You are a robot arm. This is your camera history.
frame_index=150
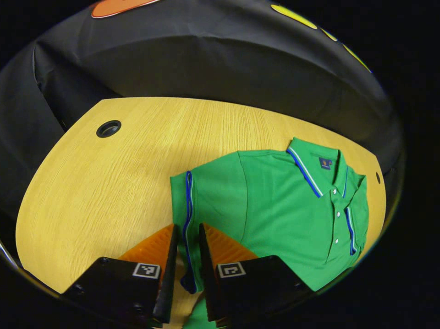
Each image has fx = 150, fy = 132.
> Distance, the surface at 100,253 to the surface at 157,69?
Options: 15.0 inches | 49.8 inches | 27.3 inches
15.0 inches
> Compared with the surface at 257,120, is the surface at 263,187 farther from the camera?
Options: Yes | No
No
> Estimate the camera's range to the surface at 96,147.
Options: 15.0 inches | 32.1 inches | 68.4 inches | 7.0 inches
7.0 inches
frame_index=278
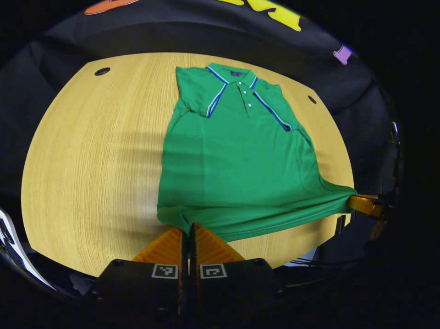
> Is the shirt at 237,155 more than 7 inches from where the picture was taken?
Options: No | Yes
Yes
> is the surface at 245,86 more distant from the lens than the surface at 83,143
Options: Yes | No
Yes
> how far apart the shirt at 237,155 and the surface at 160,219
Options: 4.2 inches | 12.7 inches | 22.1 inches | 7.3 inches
7.3 inches
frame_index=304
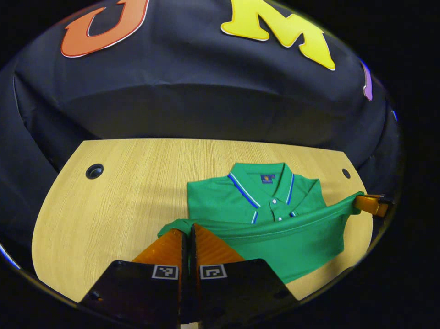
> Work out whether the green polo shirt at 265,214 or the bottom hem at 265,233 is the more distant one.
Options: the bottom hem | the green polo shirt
the green polo shirt
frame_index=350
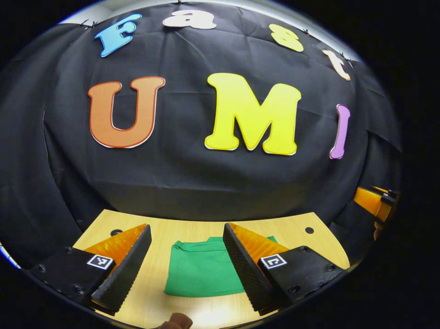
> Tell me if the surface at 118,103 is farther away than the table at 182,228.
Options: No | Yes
No
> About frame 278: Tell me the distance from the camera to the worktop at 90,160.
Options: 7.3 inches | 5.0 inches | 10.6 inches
7.3 inches
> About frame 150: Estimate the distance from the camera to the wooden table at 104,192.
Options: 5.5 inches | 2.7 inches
5.5 inches
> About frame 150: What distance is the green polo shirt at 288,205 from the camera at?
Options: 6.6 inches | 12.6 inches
6.6 inches
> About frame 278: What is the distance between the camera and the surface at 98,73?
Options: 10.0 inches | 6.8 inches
10.0 inches
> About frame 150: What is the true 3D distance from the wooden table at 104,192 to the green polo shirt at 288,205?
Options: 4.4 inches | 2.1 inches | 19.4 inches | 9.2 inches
9.2 inches
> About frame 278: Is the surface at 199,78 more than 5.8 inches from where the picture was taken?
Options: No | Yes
Yes
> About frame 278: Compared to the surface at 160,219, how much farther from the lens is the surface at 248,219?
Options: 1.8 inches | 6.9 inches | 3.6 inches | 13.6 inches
1.8 inches
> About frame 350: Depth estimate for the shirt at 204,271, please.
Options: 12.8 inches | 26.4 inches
12.8 inches
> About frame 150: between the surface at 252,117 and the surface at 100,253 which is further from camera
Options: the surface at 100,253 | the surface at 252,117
the surface at 252,117
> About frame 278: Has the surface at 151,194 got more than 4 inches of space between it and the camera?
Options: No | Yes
Yes
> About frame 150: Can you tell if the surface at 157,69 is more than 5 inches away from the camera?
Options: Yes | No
Yes
